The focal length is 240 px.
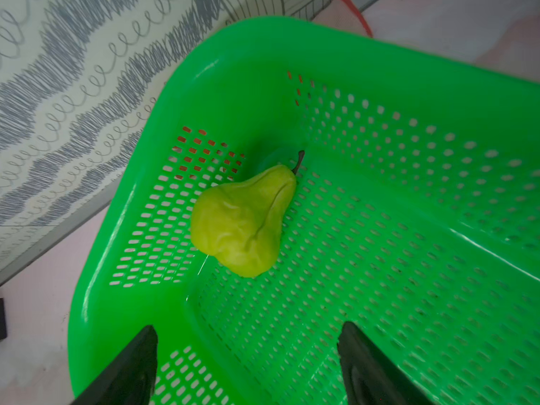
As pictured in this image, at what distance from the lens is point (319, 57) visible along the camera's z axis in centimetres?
11.6

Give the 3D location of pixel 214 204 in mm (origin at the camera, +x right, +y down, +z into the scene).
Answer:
(-40, 1, 164)

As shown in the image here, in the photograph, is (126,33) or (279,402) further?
(279,402)

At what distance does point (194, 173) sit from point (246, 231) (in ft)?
0.202

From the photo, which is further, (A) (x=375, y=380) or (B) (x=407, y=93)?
(B) (x=407, y=93)

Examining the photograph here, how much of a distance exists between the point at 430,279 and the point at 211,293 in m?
0.176

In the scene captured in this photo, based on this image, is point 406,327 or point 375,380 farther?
point 406,327

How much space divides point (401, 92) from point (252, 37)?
0.257ft

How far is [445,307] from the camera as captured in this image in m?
0.167

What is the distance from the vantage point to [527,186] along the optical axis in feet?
0.361

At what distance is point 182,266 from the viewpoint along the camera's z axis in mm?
218

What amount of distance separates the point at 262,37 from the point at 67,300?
1.349 feet

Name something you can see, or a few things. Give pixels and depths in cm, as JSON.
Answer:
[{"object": "dented yellow-green pear", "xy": [243, 221], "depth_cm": 15.9}, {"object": "bright green perforated plastic basket", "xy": [425, 66], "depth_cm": 9.6}]

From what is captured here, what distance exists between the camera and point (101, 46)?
16.8 centimetres

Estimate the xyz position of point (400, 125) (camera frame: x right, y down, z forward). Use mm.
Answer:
(61, -34, 121)

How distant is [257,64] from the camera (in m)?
0.135

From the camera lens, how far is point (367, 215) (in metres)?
0.186

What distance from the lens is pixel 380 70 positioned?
0.104 m
